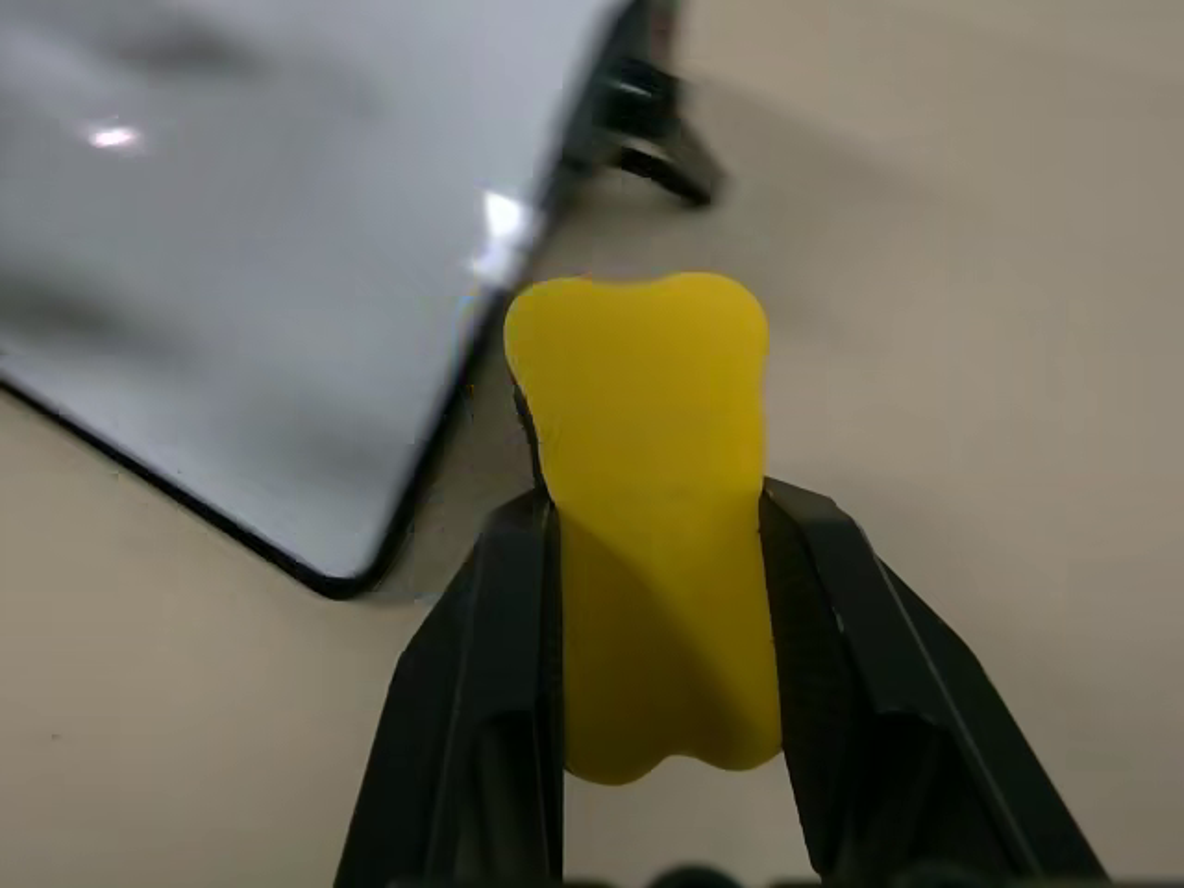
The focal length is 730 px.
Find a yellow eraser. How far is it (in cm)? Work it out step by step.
Location: (646, 500)
Edge pixels: (634, 282), (656, 764)
Apparent size = sqrt((656 - 634)^2 + (764 - 282)^2) = 483 px
True size ≈ 6.2 cm
Distance = focal length * true size / apparent size = 730 * 6.2 / 483 = 9.4 cm
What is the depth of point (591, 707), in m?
0.09
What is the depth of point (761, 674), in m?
0.09
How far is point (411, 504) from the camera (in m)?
0.17
